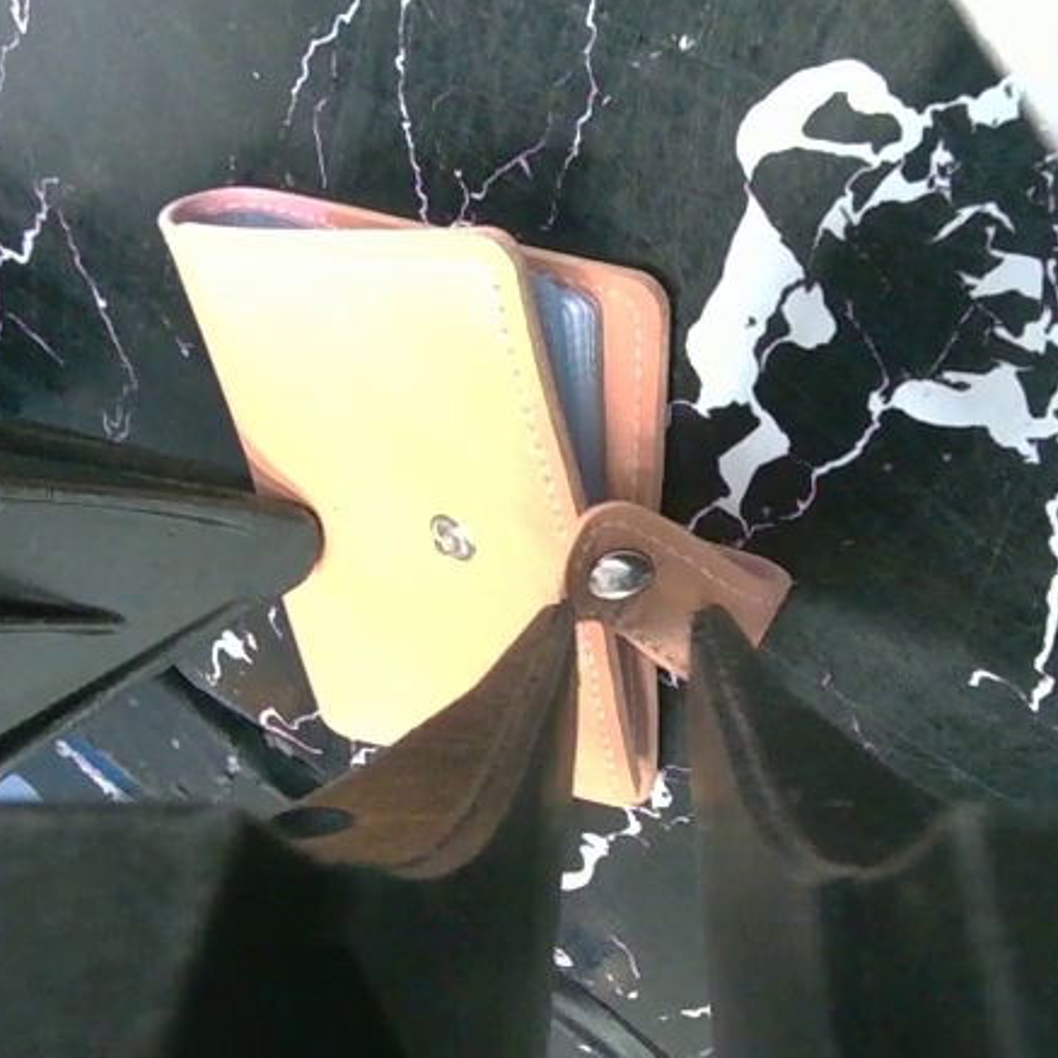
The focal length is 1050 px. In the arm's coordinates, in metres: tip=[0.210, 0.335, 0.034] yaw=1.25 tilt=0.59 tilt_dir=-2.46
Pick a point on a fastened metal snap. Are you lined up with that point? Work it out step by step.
Fastened metal snap: at (617, 580)
Spot straight below the gripper: (631, 623)
Error right in the image ~ -0.001 m
Error up in the image ~ 0.007 m
Image right, in the arm's axes = (cos(yaw), sin(yaw)) = (cos(1.25), sin(1.25)) = (0.315, 0.949)
Image up, in the arm's axes = (-sin(yaw), cos(yaw)) = (-0.949, 0.315)
Move = error right * image right + error up * image up = -0.001 * (0.315, 0.949) + 0.007 * (-0.949, 0.315) = (-0.007, 0.001) m
Target = tip + move = (0.210, 0.335) + (-0.007, 0.001) = (0.203, 0.336) m
Distance to move = sqrt((-0.007)**2 + 0.001**2) = 0.007 m
Lined up (within 0.02 m)? 0.007 < 0.02, so yes
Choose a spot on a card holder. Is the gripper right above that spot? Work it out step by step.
Card holder: at (368, 315)
Spot straight below the gripper: (631, 623)
Error right in the image ~ -0.039 m
Error up in the image ~ 0.040 m
Image right, in the arm's axes = (cos(yaw), sin(yaw)) = (cos(1.25), sin(1.25)) = (0.315, 0.949)
Image up, in the arm's axes = (-sin(yaw), cos(yaw)) = (-0.949, 0.315)
Move = error right * image right + error up * image up = -0.039 * (0.315, 0.949) + 0.040 * (-0.949, 0.315) = (-0.050, -0.024) m
Target = tip + move = (0.210, 0.335) + (-0.050, -0.024) = (0.160, 0.311) m
Distance to move = sqrt((-0.050)**2 + (-0.024)**2) = 0.055 m
Lined up (within 0.02 m)? 0.055 >= 0.02, so no
